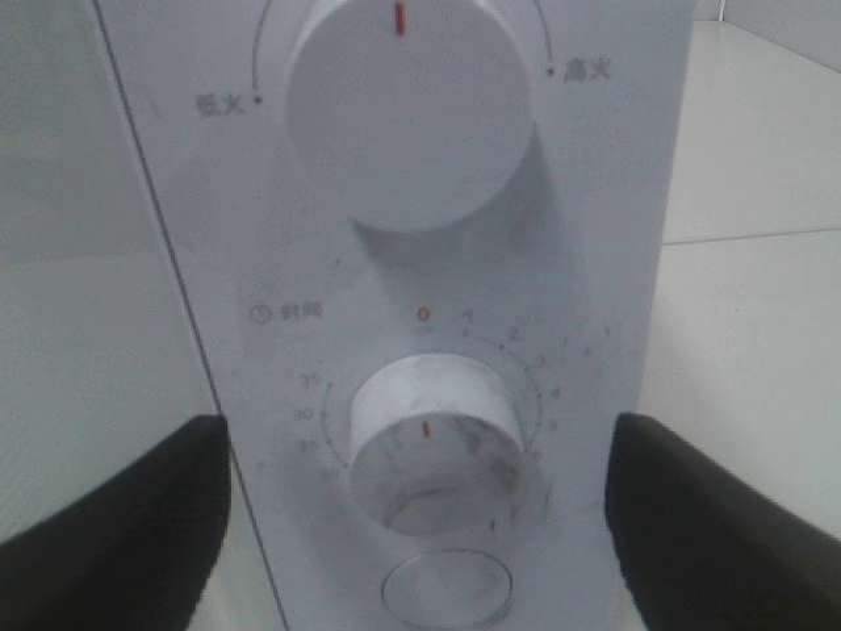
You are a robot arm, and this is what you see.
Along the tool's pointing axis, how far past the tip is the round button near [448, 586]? 3.7 centimeters along the approach axis.
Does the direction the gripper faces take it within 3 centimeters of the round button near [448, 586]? No.
